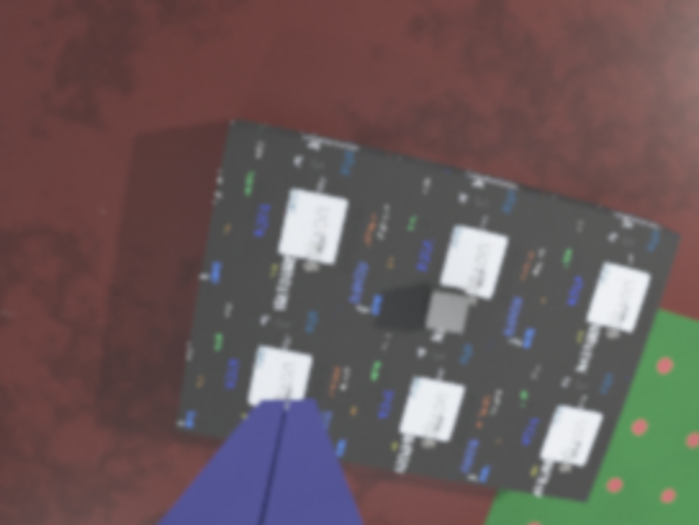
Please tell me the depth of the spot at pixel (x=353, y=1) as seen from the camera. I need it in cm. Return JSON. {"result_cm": 36.2}
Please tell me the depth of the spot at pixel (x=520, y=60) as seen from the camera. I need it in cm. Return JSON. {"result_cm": 37.2}
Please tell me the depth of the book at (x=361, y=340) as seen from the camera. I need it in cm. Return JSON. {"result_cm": 36.4}
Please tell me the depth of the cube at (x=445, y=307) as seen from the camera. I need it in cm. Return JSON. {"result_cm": 34.5}
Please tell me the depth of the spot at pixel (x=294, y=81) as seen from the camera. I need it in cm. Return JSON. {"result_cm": 37.0}
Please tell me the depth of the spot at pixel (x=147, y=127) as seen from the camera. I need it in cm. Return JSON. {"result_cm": 37.1}
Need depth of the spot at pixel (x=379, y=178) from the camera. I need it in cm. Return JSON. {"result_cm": 34.7}
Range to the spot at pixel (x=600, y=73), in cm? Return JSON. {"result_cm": 37.4}
